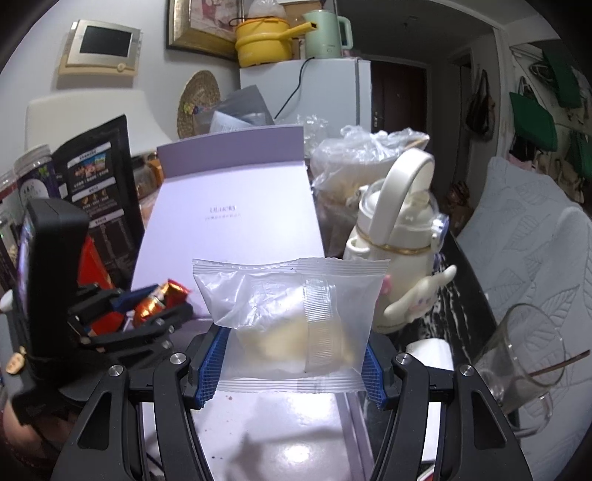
Query: camera to the white tray at x=281, y=436 distance pls
Tell me briefly.
Result: I'd say 0.152 m.
Query: camera to the spot at pixel x=223, y=311 distance pls
Tell me briefly.
Result: I'd say 0.104 m.
Query: camera to the spot at pixel x=143, y=303 distance pls
Tell me briefly.
Result: I'd say 0.167 m.
Query: camera to the spot at pixel x=121, y=308 distance pls
Tell me briefly.
Result: I'd say 0.153 m.
Query: camera to the spot at pixel x=286, y=177 distance pls
Tell me briefly.
Result: I'd say 0.298 m.
Query: camera to the spot at pixel x=344, y=79 distance pls
Tell me briefly.
Result: I'd say 0.630 m.
Query: what depth is the spot at pixel x=256, y=295 at
Tell me briefly.
Result: It's roughly 0.105 m from the lens.
Query: i need the depth for the spot at pixel x=106, y=232
Tell me briefly.
Result: Estimated at 0.254 m.
